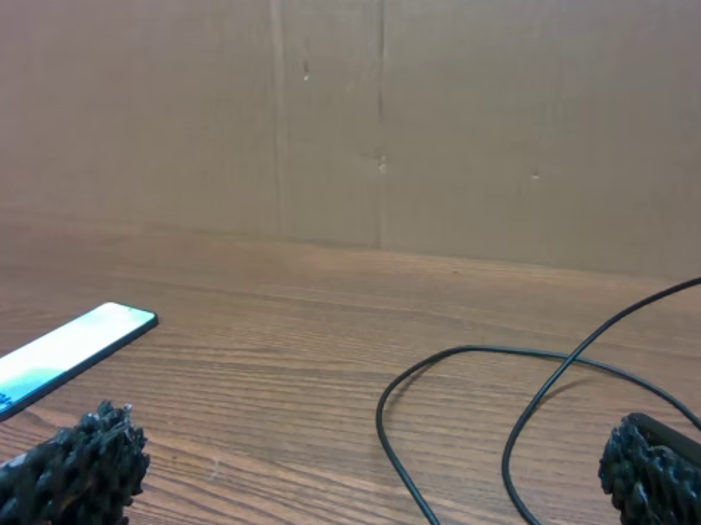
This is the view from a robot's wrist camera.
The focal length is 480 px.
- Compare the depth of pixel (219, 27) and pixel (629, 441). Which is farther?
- Pixel (219, 27)
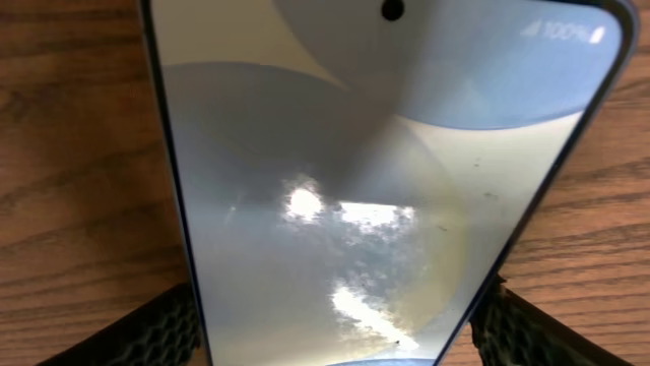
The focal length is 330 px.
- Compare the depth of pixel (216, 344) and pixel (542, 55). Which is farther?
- Pixel (216, 344)
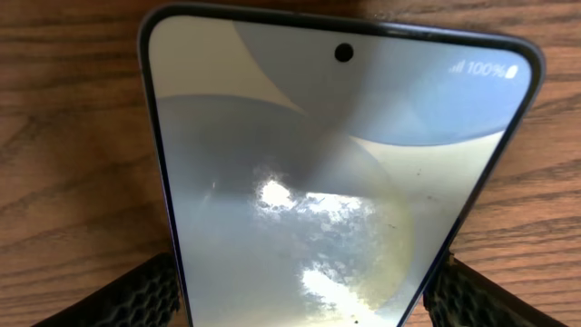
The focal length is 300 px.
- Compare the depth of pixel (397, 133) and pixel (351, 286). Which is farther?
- Pixel (351, 286)
